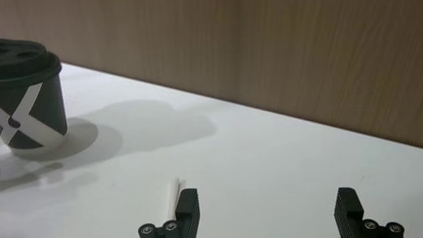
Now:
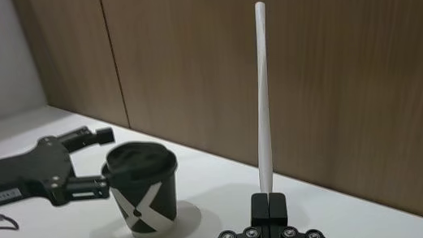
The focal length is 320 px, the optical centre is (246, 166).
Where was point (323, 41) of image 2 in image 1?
out of view
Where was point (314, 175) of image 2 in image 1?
[218, 89]
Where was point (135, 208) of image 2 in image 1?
[11, 116]
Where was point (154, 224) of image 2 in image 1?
[39, 137]
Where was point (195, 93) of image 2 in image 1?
out of view
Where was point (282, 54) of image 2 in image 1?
out of view
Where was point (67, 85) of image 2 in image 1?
out of view
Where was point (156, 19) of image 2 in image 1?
out of view
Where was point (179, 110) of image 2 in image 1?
[60, 20]
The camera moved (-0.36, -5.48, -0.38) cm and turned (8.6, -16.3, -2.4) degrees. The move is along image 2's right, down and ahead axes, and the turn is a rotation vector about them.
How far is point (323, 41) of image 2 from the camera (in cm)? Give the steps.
Same point in image 1: out of view, so can't triangulate
Depth by eye ≈ 39.9 cm
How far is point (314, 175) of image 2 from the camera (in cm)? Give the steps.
Same point in image 1: (218, 89)
Lens distortion: small
Without the rotation = (218, 89) rotated by (-8.6, 16.3, 2.4) degrees = (312, 139)
Parallax in y = 139 - 175 = -36 px
Pixels from centre = 139 - 166 = -27 px
Depth = (focal length * move down - pixels from centre * move ahead) / parallax = (320 * (-5.48) - (-27) * (-0.38)) / (-36) = (-1753.6 - 10.26) / (-36) = -1763.86 / (-36) = 49.0 cm
